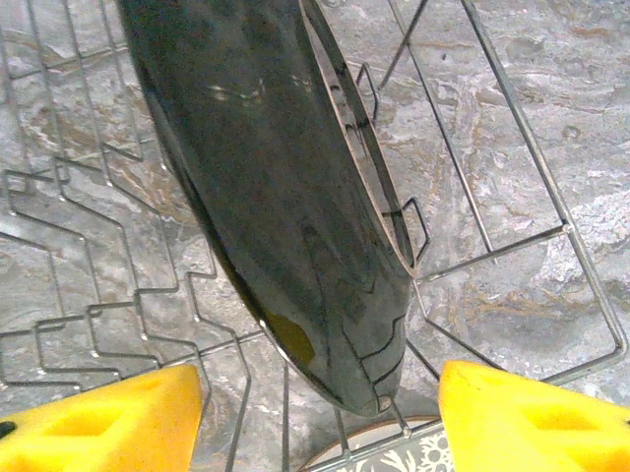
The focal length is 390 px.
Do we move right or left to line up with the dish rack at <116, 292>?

Left!

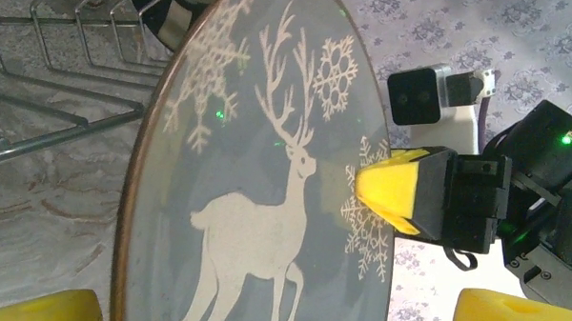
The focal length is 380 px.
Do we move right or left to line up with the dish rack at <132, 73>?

Left!

